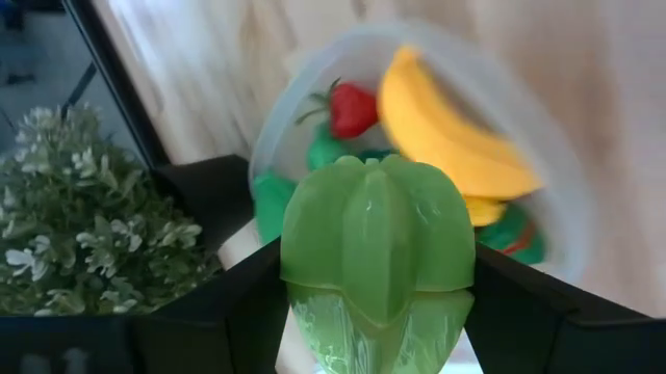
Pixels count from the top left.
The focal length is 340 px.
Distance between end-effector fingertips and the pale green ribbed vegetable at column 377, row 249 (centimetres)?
3 centimetres
